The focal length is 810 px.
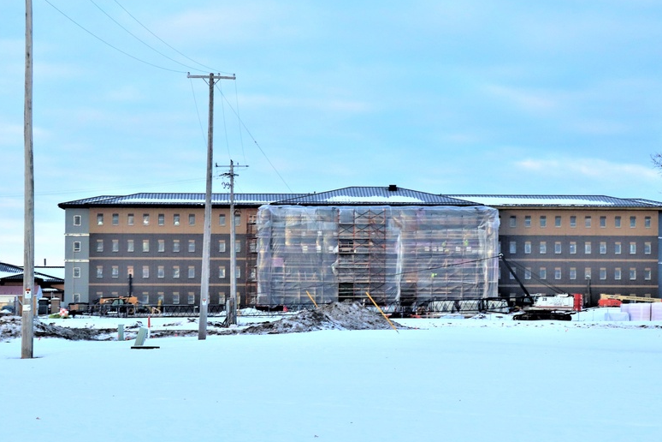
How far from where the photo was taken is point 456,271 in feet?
249

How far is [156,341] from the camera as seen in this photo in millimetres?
30209

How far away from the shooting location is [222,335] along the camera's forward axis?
3559 cm

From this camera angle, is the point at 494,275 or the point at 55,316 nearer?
the point at 55,316

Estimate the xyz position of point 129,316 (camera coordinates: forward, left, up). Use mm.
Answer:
(68080, 16849, -7999)

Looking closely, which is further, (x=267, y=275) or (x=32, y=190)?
(x=267, y=275)

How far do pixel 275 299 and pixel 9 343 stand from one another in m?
47.9

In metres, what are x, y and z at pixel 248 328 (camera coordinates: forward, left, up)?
(37.74, 3.85, -5.02)

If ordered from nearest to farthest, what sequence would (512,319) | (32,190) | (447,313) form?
(32,190) → (512,319) → (447,313)

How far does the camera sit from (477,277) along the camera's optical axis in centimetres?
7599

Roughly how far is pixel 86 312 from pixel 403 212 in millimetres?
30596

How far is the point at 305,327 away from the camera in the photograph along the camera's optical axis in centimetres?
3705

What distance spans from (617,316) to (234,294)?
27.3 meters

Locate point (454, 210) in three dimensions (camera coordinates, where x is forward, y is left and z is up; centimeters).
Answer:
(7847, -1210, 105)

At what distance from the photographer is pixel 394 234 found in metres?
77.3

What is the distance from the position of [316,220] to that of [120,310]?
19845mm

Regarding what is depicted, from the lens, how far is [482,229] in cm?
7778

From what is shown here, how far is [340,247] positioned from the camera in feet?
254

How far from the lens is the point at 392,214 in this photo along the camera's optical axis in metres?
78.2

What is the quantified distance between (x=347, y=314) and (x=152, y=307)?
43.0m

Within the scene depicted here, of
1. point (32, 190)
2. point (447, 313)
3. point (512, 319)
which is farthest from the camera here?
point (447, 313)

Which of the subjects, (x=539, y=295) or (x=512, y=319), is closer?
(x=512, y=319)

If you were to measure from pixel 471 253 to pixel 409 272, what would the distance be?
635 cm
